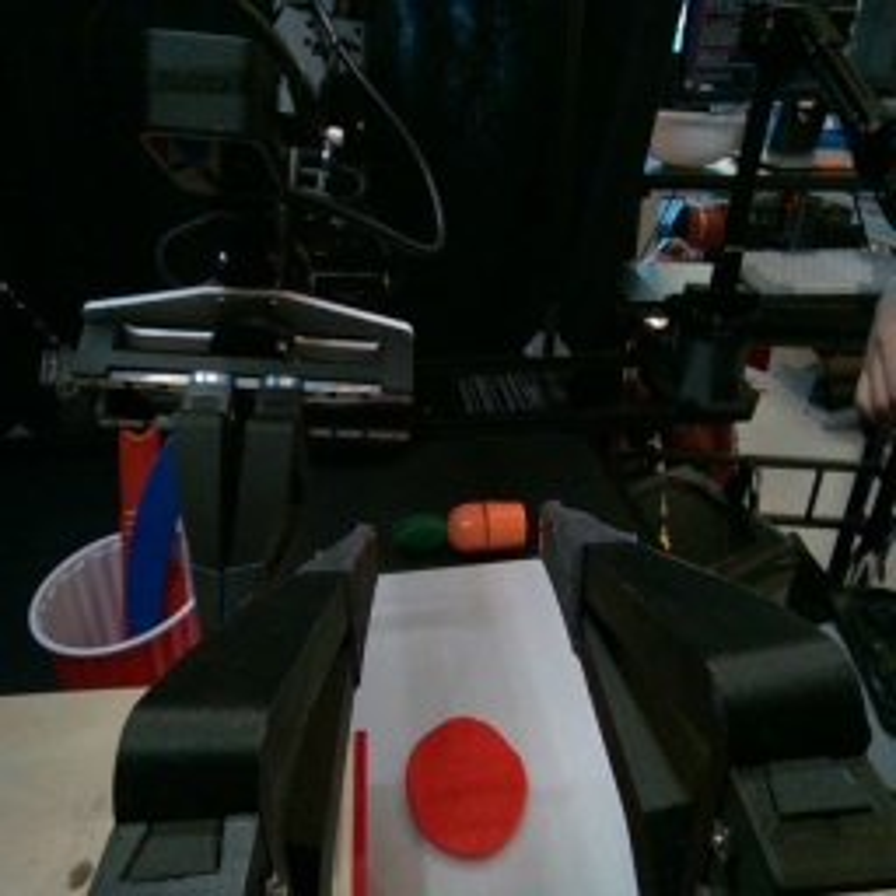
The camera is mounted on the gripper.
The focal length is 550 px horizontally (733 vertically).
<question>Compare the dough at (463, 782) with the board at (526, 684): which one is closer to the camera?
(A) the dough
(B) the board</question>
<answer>A</answer>
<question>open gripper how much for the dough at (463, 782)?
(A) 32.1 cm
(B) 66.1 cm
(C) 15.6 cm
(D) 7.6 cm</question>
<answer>D</answer>
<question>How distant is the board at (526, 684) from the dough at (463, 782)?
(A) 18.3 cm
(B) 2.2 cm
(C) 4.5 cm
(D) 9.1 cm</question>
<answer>D</answer>
